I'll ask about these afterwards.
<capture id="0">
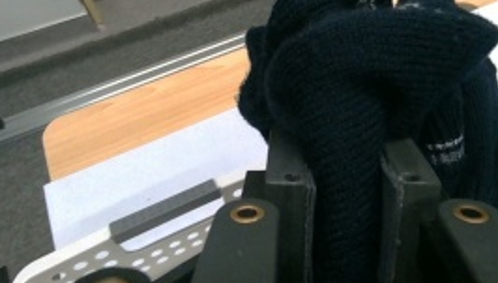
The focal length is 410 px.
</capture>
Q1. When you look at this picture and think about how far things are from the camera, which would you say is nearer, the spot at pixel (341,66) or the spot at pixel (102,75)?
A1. spot at pixel (341,66)

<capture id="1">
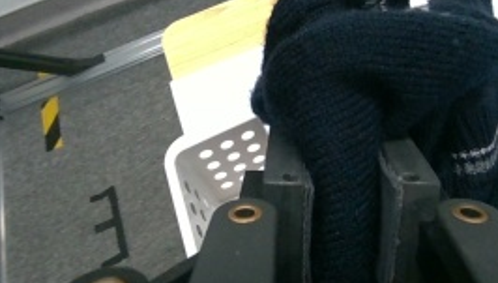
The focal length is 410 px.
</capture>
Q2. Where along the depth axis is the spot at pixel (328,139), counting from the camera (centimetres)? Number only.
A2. 8.2

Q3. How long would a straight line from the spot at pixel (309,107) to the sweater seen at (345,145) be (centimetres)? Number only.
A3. 1.1

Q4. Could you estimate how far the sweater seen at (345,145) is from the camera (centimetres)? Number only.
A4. 8.1

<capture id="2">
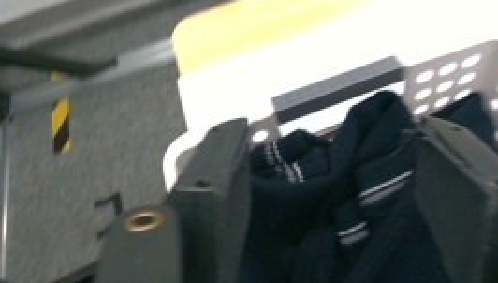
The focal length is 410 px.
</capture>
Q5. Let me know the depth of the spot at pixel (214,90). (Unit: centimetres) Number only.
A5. 34.8

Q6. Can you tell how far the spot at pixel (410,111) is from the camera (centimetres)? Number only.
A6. 25.0

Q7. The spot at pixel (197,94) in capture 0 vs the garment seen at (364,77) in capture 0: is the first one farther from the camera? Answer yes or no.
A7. Yes

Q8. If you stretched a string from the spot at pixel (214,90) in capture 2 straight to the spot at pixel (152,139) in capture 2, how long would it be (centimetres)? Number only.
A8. 77.2

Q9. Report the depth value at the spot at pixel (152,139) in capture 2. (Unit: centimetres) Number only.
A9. 108.8

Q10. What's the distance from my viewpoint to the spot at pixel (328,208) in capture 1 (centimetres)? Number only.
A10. 8.2

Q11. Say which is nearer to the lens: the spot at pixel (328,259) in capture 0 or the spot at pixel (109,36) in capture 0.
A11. spot at pixel (328,259) in capture 0

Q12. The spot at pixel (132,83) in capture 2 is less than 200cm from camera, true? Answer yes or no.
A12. Yes

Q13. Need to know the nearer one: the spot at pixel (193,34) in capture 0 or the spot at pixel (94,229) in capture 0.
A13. spot at pixel (94,229) in capture 0

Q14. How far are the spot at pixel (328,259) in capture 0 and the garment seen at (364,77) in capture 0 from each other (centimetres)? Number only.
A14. 3.9

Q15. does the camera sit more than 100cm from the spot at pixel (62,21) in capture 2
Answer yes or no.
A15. Yes

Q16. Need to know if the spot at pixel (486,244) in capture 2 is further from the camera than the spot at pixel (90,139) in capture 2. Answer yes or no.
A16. No

